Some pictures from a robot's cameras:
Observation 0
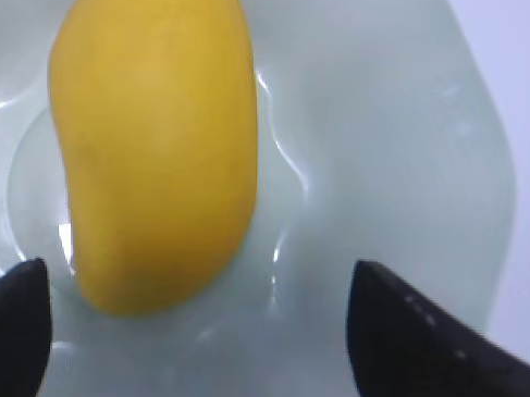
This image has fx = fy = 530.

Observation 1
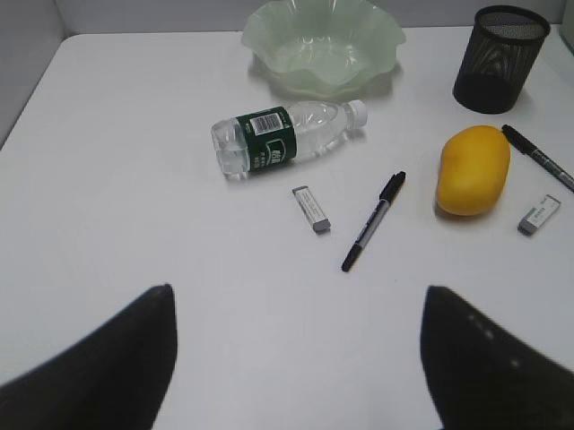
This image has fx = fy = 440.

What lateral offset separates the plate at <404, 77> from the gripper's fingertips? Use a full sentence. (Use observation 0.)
Lining my fingers up with the plate at <404, 77> takes a sideways move of 6.2 cm right.

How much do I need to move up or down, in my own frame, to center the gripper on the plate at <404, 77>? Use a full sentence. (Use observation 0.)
On the wrist cam picture, the plate at <404, 77> is away from where the fingers aim, vertically, by 3.7 cm up.

